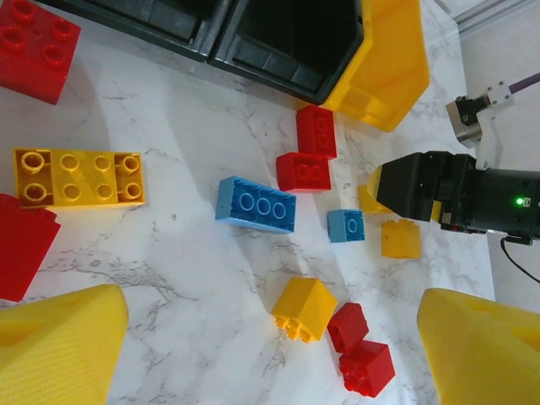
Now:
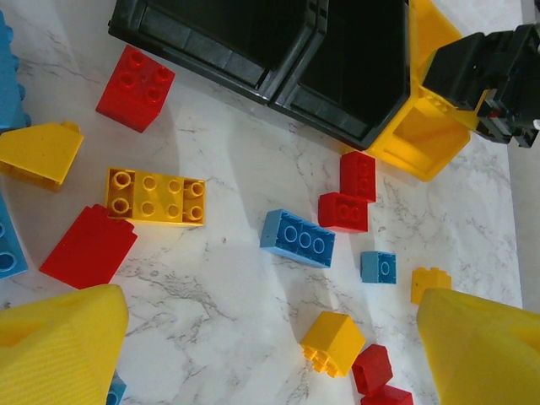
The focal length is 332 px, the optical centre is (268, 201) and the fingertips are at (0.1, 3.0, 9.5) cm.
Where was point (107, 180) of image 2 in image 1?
[14, 165]
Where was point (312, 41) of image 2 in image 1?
out of view
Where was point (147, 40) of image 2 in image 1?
out of view
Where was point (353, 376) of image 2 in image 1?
[330, 337]
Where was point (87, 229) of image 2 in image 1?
out of view
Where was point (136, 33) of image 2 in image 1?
out of view
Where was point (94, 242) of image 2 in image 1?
[3, 239]
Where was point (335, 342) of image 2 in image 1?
[306, 307]
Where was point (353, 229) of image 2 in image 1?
[315, 189]
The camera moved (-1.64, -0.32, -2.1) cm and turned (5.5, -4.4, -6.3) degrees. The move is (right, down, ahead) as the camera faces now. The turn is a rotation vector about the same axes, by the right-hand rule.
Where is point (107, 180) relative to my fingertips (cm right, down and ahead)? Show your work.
Match in image 1: (14, 165)
Lens distortion: small
With the camera's turn undone = (14, 165) rotated by (-5.5, 4.4, 6.3) degrees = (58, 173)
Disparity in x = 58 - 107 = -49 px
Pixels from centre = 58 - 268 = -210 px
Depth = (focal length · move right - pixels from centre · move ahead) / disparity = (332 · (-1.64) - (-210) · (-2.1)) / (-49) = (-544.48 - 441) / (-49) = -985.48 / (-49) = 20.1 cm
Right of the camera ≈ -9.9 cm
Down from the camera ≈ -1.2 cm
Offset = (right, down, depth) - fingertips = (-9.9, -1.2, 20.1) - (0.1, 3.0, 9.5) = (-10.0, -4.2, 10.6) cm
Is that point where the fingertips would close? no
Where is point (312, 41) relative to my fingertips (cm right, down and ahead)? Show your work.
Match in image 1: out of view, so can't triangulate
Estimated depth ≈ 24.2 cm
Right of the camera = (x - centre x) · depth / focal length = (312 - 268) · 24.2 / 332 = 3.2 cm
Down from the camera = (y - centre y) · depth / focal length = (41 - 201) · 24.2 / 332 = -11.7 cm
Offset = (right, down, depth) - fingertips = (3.2, -11.7, 24.2) - (0.1, 3.0, 9.5) = (3.1, -14.7, 14.7) cm
Is that point where the fingertips would close? no
